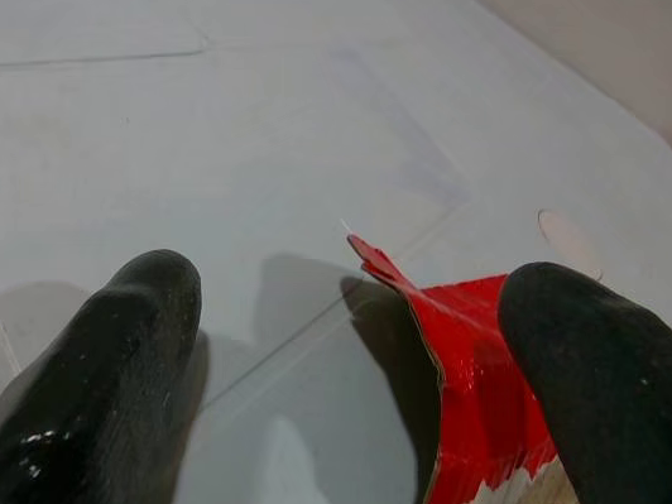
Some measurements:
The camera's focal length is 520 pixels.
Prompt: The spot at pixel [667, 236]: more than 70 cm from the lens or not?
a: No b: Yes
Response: a

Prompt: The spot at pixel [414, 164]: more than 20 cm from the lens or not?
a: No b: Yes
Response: b

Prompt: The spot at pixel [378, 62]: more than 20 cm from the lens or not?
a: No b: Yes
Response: b

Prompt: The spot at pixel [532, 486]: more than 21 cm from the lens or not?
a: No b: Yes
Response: a

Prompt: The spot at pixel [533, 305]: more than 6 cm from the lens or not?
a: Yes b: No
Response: a

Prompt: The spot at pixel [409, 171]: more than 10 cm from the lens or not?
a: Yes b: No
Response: a

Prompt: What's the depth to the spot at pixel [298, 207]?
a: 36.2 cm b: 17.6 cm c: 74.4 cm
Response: b

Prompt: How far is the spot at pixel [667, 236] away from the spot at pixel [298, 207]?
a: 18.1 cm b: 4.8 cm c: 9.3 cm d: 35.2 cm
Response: d

